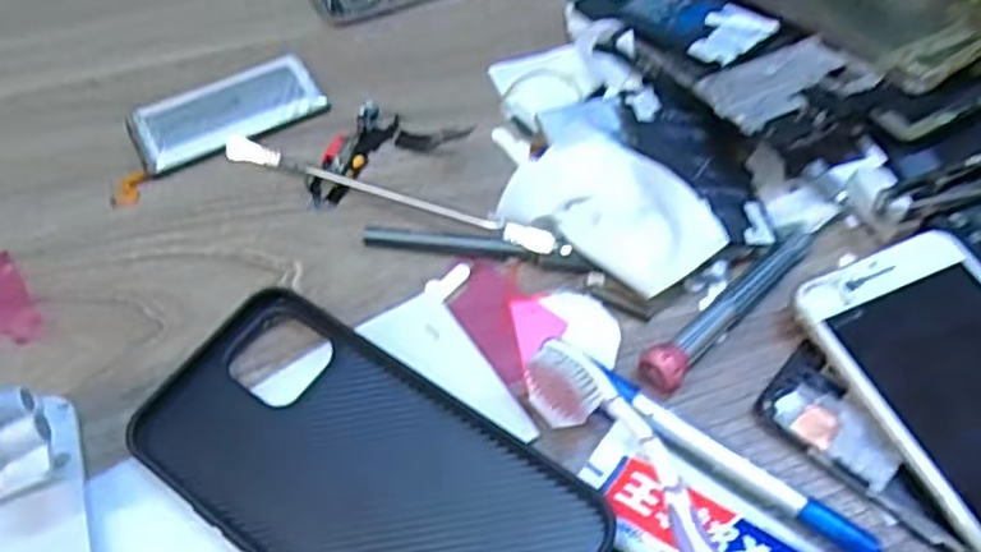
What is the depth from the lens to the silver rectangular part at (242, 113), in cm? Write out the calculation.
Opposite edges: (134, 146), (312, 76)
True size parallel to the image plane ~ 9.2 cm
Size in the image = sqrt((312 - 134)**2 + (146 - 76)**2) = 191 px
Focal length ~ 810 px
Distance from the camera = focal length * true size / size in the image = 810 * 9.2 / 191 = 39.0 cm
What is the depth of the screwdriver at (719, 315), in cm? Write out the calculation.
Opposite edges: (796, 232), (648, 384)
True size parallel to the image plane ~ 8.4 cm
Size in the image = sqrt((796 - 648)**2 + (384 - 232)**2) = 212 px
Distance from the camera = focal length * true size / size in the image = 810 * 8.4 / 212 = 32.1 cm
